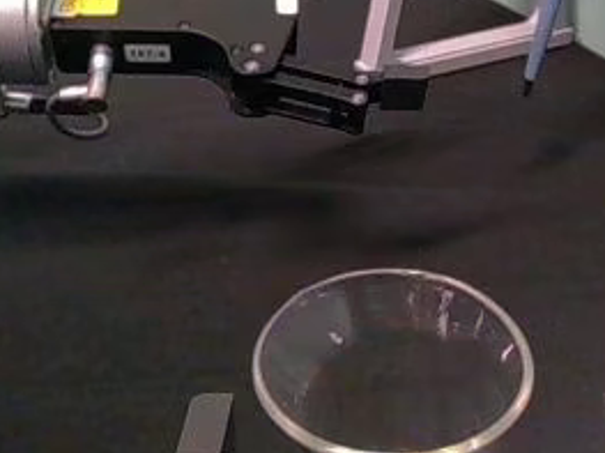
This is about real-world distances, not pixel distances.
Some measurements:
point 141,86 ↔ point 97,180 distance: 125 millimetres
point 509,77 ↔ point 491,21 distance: 114 millimetres
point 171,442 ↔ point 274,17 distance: 165 millimetres
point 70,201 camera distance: 487 millimetres
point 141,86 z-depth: 609 millimetres
